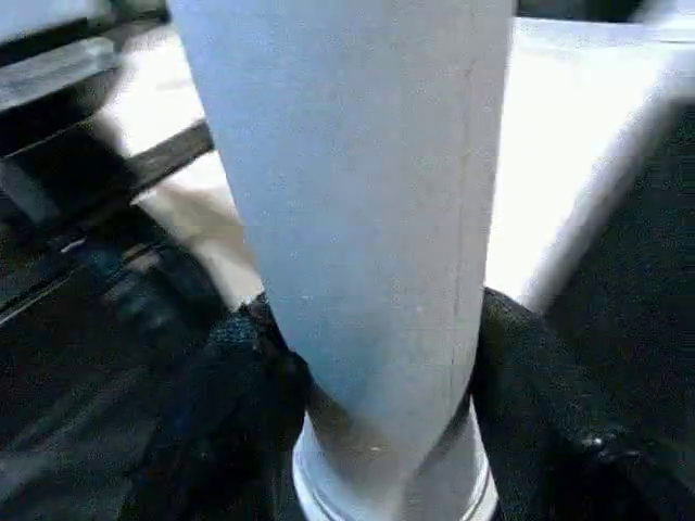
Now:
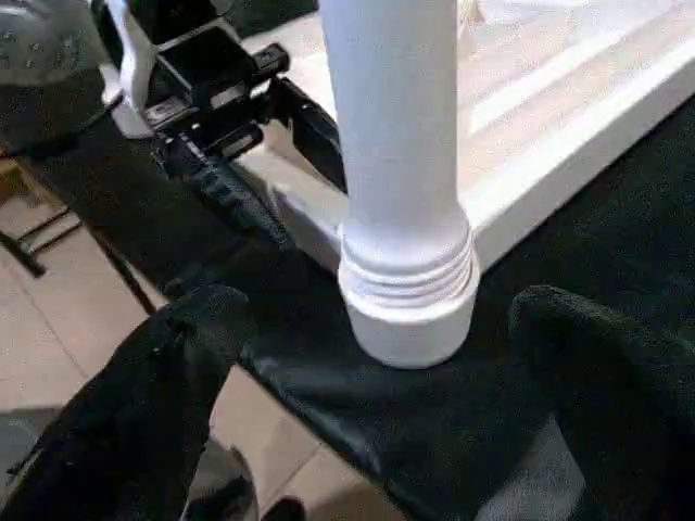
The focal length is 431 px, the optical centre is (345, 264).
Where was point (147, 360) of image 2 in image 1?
on the gripper
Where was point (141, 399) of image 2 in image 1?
on the gripper
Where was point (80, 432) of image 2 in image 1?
on the gripper
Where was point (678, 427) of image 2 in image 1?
on the gripper
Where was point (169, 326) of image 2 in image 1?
on the gripper
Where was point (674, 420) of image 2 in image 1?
on the gripper
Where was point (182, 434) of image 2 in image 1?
on the gripper
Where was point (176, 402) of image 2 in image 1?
on the gripper
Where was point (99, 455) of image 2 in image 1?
on the gripper
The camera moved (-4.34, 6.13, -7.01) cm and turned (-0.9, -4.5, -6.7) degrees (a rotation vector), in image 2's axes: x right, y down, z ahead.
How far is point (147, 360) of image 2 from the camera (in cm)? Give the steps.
Same point in image 1: it moves with the camera, so can't triangulate
Estimated depth ≈ 6.8 cm
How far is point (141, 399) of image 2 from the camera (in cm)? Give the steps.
Same point in image 1: it moves with the camera, so can't triangulate
Estimated depth ≈ 6.4 cm
